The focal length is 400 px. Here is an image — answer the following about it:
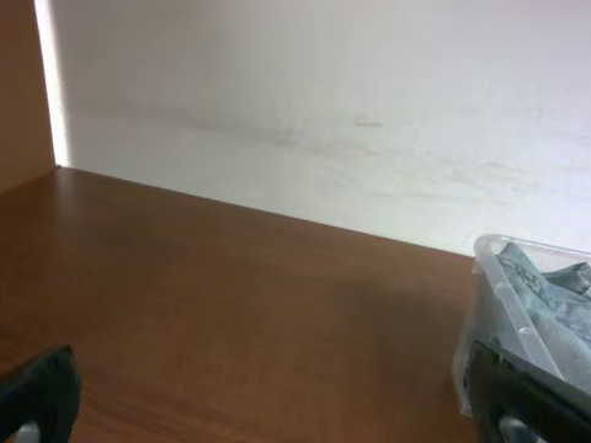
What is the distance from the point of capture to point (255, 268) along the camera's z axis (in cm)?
50.9

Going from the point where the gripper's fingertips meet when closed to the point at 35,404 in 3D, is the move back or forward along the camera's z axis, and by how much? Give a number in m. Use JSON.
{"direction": "back", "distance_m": 0.019}

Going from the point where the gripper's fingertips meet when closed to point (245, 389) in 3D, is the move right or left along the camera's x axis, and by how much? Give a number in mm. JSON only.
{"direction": "left", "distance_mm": 37}

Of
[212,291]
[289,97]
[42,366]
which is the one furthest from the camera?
[289,97]

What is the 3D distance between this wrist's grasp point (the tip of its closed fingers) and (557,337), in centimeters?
24.2

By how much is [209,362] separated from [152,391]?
0.185 ft

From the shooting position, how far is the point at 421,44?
52.9cm

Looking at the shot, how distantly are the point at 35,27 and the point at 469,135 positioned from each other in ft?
2.226

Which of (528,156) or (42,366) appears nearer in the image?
(42,366)

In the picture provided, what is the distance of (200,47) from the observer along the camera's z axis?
0.587 meters

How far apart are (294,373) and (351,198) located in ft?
1.091

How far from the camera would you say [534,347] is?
23.7cm

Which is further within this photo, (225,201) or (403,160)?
(225,201)

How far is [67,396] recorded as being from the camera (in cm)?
8.7

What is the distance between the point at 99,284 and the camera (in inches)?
17.12

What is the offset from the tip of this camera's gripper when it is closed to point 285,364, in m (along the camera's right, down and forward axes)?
(-0.004, 0.100, 0.277)

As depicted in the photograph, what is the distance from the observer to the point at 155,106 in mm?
637

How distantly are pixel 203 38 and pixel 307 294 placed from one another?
0.400 meters

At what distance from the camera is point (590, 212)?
57.0 centimetres

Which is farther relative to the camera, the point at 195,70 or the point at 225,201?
the point at 225,201

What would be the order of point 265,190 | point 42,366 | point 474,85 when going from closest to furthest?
point 42,366, point 474,85, point 265,190

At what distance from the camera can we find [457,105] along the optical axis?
0.550 metres

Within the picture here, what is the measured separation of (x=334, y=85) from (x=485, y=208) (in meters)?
0.284

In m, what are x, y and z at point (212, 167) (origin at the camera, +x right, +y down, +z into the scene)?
(-0.139, -0.089, 0.659)

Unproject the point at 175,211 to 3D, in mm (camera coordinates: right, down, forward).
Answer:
(-191, -17, 624)

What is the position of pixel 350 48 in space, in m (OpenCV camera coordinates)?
(0.074, -0.236, 0.548)

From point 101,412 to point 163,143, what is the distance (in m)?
0.463
